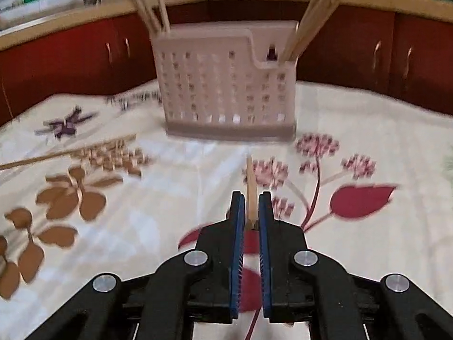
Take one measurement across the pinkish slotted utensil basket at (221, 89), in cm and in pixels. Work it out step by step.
Actual size ≈ 18.0 cm
Edge pixels: (158, 81), (295, 81)
Apparent size = 295 - 158 = 137 px
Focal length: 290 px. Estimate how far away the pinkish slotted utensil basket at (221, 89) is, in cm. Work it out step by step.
Depth = focal length · actual size / apparent size = 290 · 18.0 / 137 = 38.1 cm
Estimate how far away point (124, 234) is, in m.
0.250
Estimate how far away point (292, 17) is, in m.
0.798
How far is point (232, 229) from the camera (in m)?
0.095
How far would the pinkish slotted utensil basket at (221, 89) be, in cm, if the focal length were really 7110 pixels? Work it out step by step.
Depth = focal length · actual size / apparent size = 7110 · 18.0 / 137 = 934.2 cm
